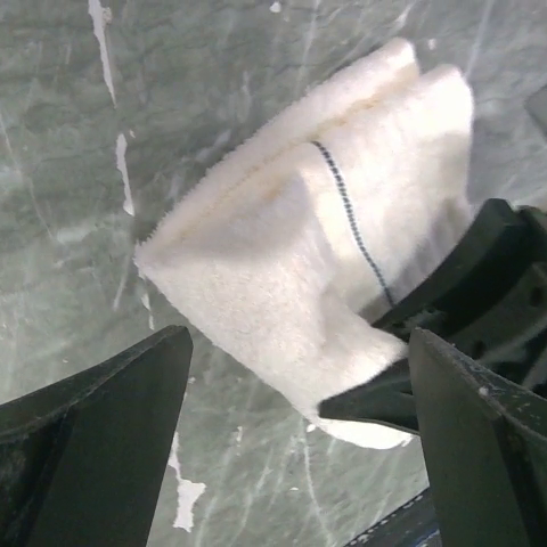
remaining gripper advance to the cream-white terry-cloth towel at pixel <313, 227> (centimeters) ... 6.2
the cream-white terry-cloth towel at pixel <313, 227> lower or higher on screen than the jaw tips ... higher
